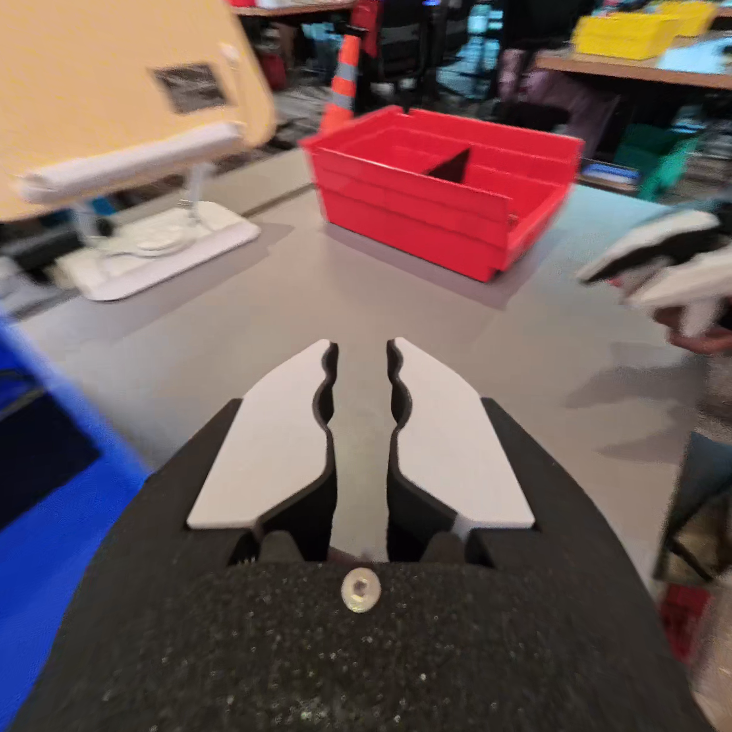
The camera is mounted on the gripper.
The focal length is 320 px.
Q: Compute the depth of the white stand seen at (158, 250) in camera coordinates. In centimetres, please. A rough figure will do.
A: 42 centimetres from the camera.
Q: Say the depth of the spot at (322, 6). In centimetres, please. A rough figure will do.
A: 208 centimetres or so.
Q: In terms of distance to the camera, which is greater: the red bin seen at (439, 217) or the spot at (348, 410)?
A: Looks like the red bin seen at (439, 217).
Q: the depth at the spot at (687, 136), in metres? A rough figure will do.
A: Approximately 1.77 metres.
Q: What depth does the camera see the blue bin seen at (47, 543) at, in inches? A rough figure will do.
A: Its depth is about 8 inches.
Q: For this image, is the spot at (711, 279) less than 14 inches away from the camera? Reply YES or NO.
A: YES
